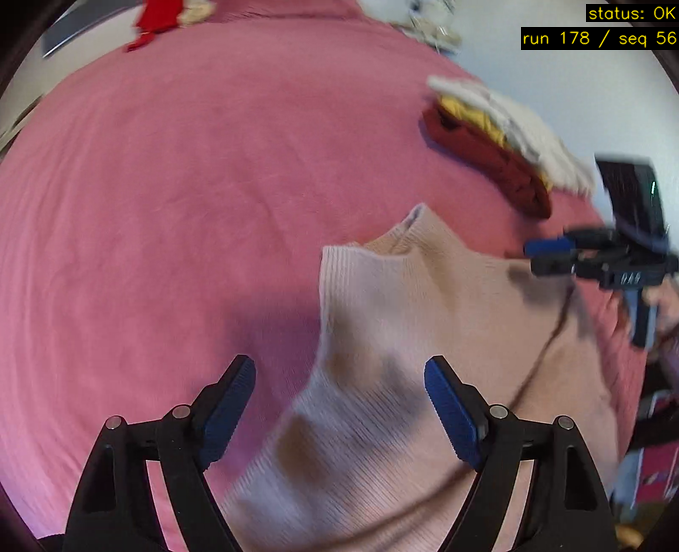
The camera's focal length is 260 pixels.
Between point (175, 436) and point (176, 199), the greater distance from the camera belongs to point (176, 199).
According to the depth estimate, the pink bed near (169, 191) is 186 millimeters from the camera.
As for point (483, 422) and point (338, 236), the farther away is point (338, 236).
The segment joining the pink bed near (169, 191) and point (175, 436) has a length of 210 millimeters.
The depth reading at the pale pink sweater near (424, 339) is 166 millimeters.
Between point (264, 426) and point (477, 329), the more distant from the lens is point (477, 329).
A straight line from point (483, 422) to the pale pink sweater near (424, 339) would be 101 millimeters long.
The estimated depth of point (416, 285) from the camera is 175 millimeters.
